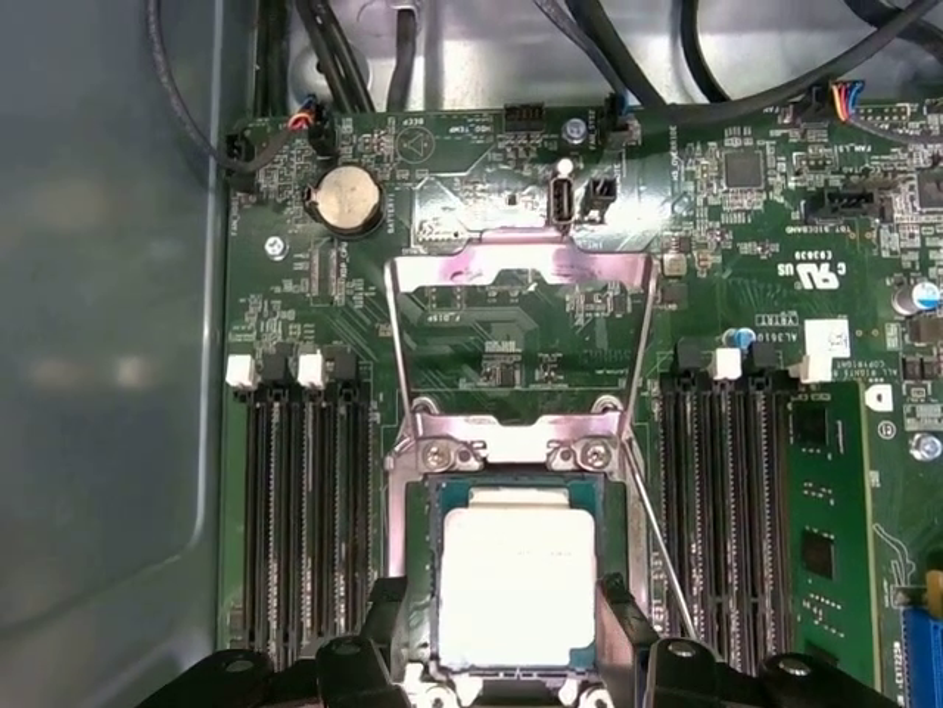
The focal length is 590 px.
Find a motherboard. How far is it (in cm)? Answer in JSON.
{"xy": [509, 309], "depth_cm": 18.0}
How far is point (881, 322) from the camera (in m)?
0.175
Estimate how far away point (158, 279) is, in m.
0.152
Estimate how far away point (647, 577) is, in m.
0.170
